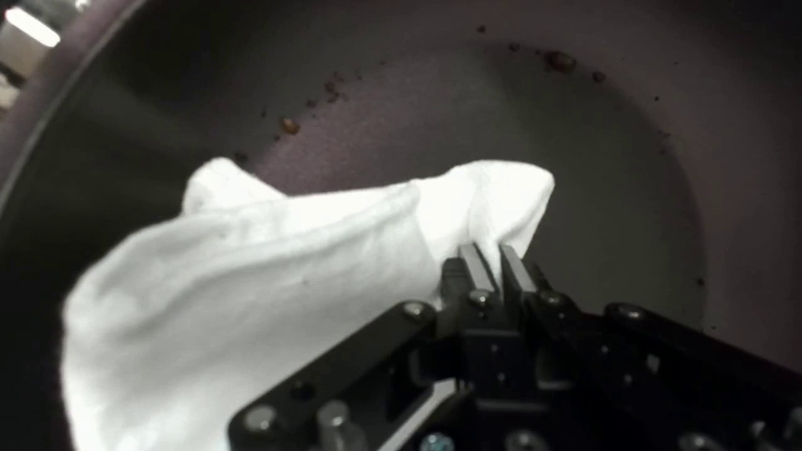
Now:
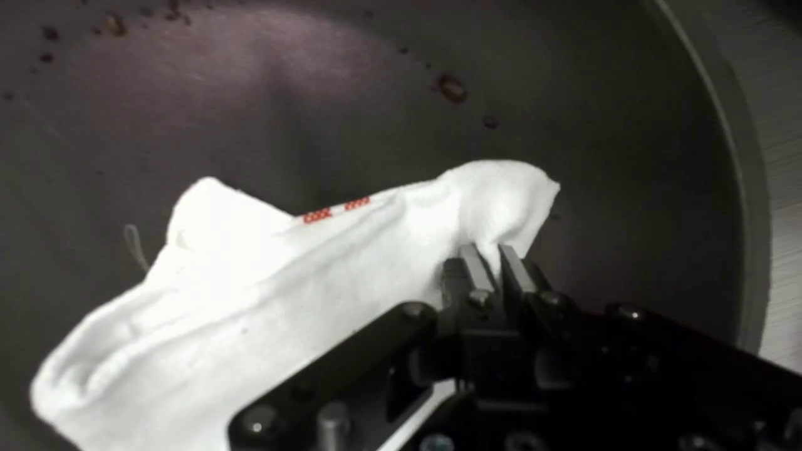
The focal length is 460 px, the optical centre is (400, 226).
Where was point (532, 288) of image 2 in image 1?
on the gripper
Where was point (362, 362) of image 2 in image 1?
on the gripper
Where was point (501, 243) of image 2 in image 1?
moved
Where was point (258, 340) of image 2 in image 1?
hidden
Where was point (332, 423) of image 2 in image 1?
on the gripper
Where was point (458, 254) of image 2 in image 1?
moved
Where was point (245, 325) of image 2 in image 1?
hidden
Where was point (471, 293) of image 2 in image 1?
on the gripper
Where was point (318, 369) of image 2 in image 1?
on the gripper
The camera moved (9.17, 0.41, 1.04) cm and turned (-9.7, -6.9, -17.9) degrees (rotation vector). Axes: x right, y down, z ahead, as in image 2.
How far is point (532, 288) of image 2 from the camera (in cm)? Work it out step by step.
Same point in image 1: it moves with the camera, so can't triangulate
Depth by eye ~ 13.7 cm
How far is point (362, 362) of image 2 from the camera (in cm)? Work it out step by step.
Same point in image 1: it moves with the camera, so can't triangulate
Depth by eye ~ 10.2 cm
